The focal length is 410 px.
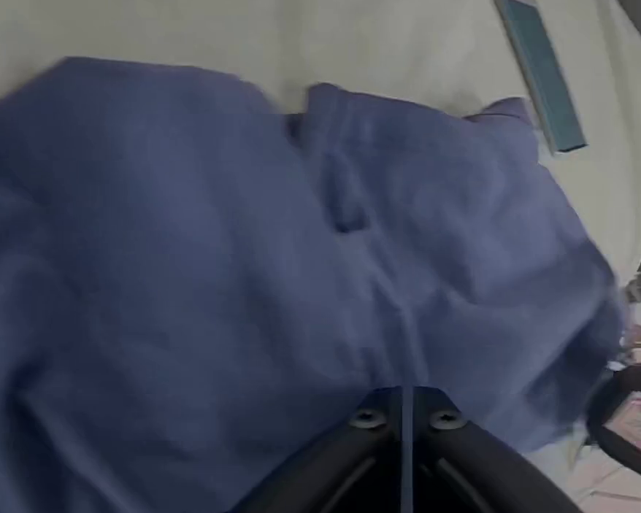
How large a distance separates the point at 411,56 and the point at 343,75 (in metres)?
0.052

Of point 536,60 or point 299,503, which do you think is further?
point 536,60

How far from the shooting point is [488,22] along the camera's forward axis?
0.258 meters

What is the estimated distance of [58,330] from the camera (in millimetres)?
99

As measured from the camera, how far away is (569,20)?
0.341 m

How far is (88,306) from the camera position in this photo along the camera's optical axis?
99 millimetres

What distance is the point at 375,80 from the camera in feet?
0.608

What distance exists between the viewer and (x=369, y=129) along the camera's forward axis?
0.138 meters

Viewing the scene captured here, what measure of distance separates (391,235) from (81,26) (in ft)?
0.434

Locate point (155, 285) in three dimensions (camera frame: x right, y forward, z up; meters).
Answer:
(-0.042, 0.101, -0.008)

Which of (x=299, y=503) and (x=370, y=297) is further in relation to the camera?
(x=370, y=297)

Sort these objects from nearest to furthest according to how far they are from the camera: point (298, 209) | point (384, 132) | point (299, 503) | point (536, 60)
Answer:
1. point (299, 503)
2. point (298, 209)
3. point (384, 132)
4. point (536, 60)

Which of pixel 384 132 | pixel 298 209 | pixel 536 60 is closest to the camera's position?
pixel 298 209

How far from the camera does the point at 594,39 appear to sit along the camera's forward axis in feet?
1.220

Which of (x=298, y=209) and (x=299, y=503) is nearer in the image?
(x=299, y=503)

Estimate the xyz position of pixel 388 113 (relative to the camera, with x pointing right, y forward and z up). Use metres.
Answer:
(0.024, 0.142, 0.051)

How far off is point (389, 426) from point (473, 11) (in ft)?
0.922

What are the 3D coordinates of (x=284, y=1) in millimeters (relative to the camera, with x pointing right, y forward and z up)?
(-20, 161, 111)

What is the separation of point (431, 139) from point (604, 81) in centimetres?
38.3

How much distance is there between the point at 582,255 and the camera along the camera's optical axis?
6.74 inches

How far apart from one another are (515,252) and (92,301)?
15.3cm

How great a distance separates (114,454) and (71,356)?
29mm

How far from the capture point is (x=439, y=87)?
212 mm
